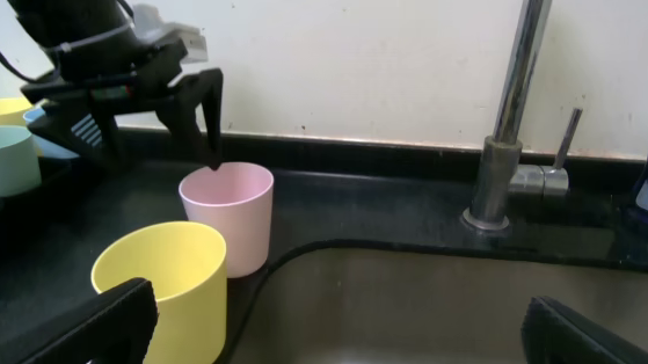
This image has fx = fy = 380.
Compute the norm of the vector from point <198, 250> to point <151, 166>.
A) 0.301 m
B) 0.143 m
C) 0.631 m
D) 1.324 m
A) 0.301 m
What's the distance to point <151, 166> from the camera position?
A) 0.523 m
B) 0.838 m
A) 0.523 m
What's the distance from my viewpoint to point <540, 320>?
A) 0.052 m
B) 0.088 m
B) 0.088 m
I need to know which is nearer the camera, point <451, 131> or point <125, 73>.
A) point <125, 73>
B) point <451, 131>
A) point <125, 73>
